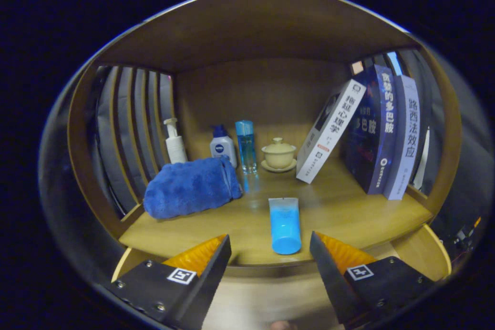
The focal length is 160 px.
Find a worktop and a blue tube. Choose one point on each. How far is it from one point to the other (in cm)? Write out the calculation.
Worktop: pixel (343, 214), depth ≈ 22.8 cm
Blue tube: pixel (284, 224), depth ≈ 17.1 cm
Gap in the image plane ≈ 10.3 cm
Depth gap = 22.8 − 17.1 = 5.7 cm
Total distance = √(gap in the image plane² + depth gap²) = √(10.3² + 5.7²) = 11.8 cm
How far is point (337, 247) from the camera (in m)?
0.11
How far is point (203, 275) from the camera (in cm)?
7.2
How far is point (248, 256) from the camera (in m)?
0.17
